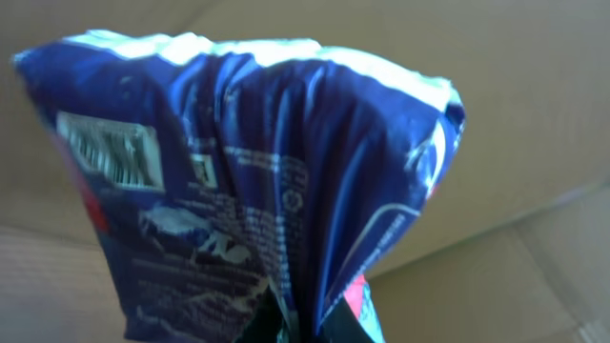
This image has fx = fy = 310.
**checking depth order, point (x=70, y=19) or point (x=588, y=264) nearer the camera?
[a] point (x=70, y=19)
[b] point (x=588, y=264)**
[a] point (x=70, y=19)

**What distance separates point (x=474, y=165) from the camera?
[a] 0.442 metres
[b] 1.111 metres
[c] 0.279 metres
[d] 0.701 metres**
[a] 0.442 metres

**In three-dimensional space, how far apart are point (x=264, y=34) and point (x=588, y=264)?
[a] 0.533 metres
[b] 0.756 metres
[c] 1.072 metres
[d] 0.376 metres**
[b] 0.756 metres

